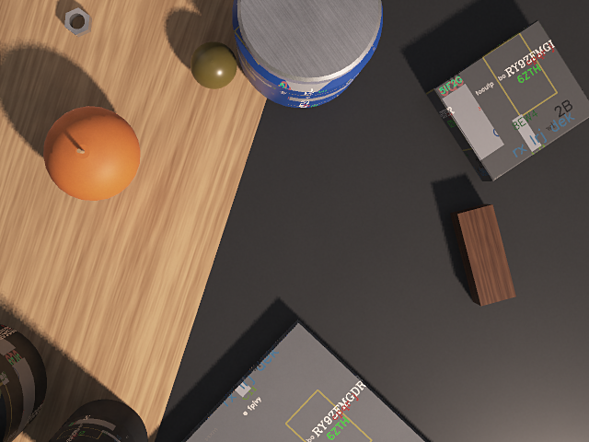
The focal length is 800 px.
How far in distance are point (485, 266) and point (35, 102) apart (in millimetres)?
328

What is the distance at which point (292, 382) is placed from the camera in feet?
1.797

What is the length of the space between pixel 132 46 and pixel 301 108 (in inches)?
4.87

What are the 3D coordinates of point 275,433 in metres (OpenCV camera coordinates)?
(-0.013, 0.145, 0.549)

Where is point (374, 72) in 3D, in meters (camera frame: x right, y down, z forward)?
(0.056, -0.104, 0.560)

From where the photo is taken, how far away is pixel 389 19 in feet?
1.833

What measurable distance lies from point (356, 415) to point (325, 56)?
25.0 centimetres

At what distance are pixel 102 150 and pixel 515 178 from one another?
0.285m

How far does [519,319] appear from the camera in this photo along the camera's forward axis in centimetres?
57.0

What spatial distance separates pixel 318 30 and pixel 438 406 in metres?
0.284

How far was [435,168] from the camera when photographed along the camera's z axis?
0.564m

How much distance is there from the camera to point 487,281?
54.6cm

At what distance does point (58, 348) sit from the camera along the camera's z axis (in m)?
0.557

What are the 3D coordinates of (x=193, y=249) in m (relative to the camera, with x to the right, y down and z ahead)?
(-0.070, 0.020, 0.558)

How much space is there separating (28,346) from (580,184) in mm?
400

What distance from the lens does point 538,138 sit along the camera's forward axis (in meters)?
0.538

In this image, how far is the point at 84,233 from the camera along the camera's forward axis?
555 mm

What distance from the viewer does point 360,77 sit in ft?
1.836

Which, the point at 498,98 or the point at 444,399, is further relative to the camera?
the point at 444,399
